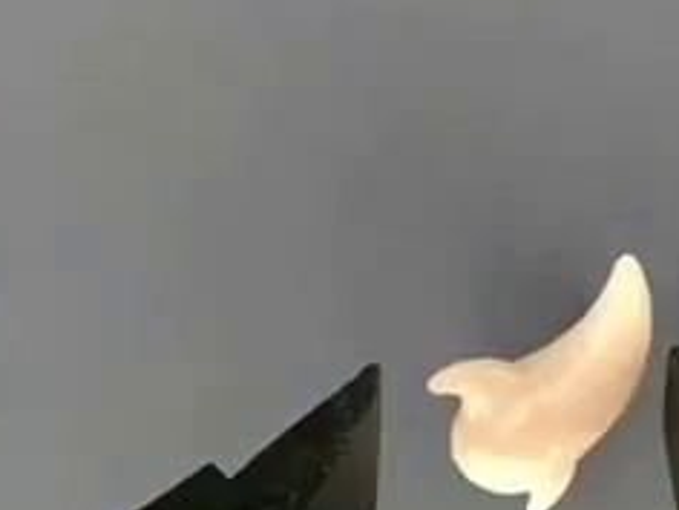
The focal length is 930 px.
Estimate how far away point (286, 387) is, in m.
0.123
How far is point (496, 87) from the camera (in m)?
0.114
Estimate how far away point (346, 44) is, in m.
0.116
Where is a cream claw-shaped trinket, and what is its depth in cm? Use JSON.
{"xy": [545, 390], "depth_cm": 10.8}
